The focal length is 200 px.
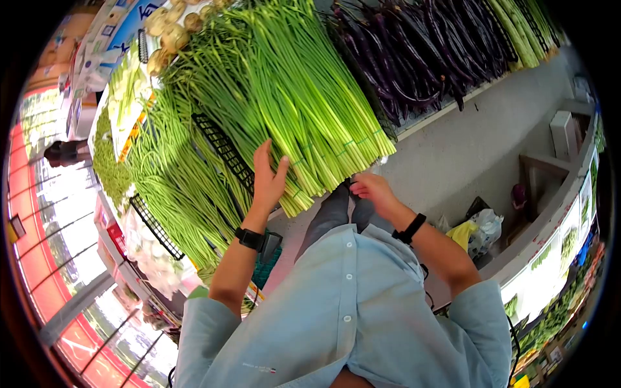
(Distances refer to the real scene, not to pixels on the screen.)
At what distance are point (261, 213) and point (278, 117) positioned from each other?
24.5 centimetres

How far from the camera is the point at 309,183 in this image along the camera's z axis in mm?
507

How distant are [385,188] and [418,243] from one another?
14.8 centimetres

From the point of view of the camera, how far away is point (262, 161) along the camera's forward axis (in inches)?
16.42

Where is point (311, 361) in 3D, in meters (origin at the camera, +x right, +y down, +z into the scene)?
(0.003, 0.192, 0.176)

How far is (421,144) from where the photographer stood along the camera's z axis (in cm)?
118.2

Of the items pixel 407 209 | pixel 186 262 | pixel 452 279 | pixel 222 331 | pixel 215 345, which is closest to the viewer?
pixel 215 345

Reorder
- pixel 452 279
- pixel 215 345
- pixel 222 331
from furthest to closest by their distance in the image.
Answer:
1. pixel 452 279
2. pixel 222 331
3. pixel 215 345

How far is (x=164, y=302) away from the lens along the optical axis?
1378 mm

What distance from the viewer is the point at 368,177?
18.31 inches

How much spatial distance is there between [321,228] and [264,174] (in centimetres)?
33.6

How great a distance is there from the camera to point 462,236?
89.8 centimetres

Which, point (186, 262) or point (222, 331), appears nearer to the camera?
point (222, 331)

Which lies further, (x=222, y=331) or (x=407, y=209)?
(x=407, y=209)

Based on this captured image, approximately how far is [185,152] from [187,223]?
296 millimetres

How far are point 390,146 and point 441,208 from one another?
1.091m

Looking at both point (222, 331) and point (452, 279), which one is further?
point (452, 279)

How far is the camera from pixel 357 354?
0.551ft

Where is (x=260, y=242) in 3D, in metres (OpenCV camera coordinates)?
(-0.106, 0.098, 0.421)

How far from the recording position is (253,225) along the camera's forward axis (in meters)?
0.409

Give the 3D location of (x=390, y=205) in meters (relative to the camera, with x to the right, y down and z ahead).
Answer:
(0.178, 0.016, 0.409)

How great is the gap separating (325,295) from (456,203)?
1.408 m

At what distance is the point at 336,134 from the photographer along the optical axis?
1.679 ft
